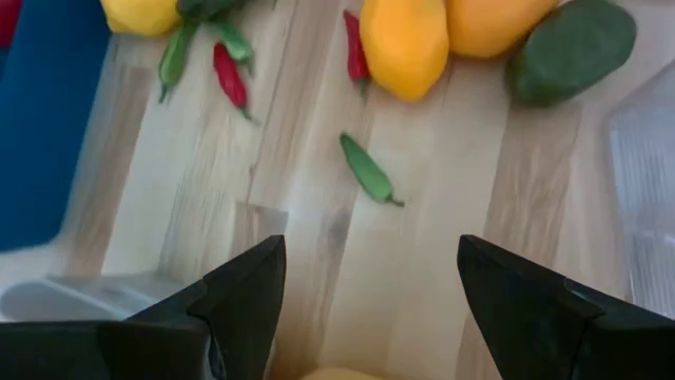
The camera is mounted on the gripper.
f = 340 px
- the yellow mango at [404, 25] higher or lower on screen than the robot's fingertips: Higher.
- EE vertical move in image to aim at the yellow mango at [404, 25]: Up.
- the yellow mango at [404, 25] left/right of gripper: Right.
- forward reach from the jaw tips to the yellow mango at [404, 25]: 5 inches.
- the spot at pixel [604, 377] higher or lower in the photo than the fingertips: Lower.
